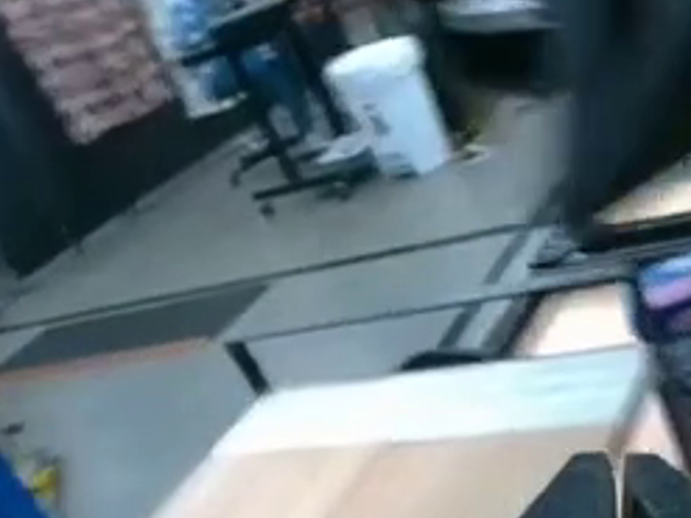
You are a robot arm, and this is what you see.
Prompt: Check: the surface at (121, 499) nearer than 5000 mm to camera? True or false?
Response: True.

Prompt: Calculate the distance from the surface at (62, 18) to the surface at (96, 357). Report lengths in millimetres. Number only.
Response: 2386

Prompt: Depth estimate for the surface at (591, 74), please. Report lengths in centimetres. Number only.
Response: 21.7

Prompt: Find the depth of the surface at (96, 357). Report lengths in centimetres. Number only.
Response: 388.5

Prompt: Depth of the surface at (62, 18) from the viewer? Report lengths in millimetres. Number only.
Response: 5475

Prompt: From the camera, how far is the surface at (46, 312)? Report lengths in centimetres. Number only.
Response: 483.0

